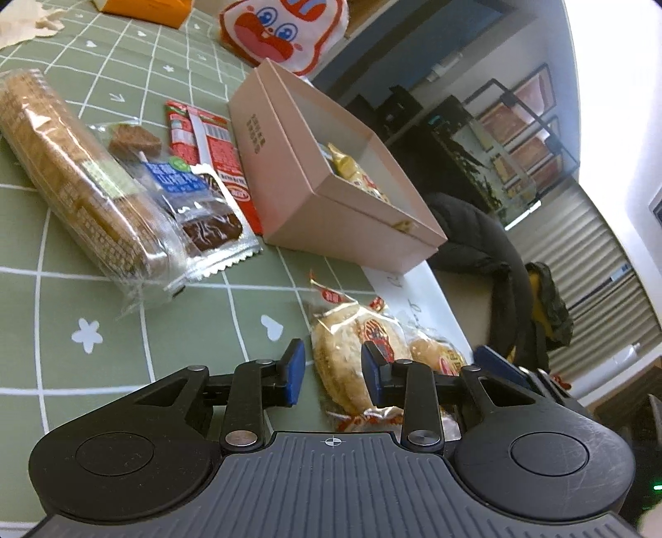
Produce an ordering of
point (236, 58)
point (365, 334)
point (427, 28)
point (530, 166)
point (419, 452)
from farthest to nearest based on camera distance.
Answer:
point (530, 166) > point (427, 28) > point (236, 58) > point (365, 334) > point (419, 452)

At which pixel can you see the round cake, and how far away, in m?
[352,355], 0.155 m

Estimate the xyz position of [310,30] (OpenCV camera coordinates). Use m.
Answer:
(-0.035, -0.420, 0.410)

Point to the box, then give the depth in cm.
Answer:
(331, 223), 21.7 cm

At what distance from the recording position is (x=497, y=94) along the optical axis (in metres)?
2.03

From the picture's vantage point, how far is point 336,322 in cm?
16.6

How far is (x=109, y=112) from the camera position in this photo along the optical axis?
158 millimetres

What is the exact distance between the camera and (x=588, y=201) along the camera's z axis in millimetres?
3322

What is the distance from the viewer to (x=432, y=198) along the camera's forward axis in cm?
73.7

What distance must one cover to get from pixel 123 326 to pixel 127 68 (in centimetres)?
25.8

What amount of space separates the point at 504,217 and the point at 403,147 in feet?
2.99

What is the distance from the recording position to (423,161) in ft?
6.77

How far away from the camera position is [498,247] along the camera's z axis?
654mm

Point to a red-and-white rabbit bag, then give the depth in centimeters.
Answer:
(281, 29), 39.9 centimeters

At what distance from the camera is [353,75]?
105.59 inches

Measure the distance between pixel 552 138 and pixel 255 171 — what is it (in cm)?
236.4

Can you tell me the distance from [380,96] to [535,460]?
2.90 meters

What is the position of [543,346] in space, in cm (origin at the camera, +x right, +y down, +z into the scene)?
(139.6, 47.4, 164.8)

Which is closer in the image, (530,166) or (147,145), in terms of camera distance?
(147,145)

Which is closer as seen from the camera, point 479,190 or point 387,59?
point 479,190
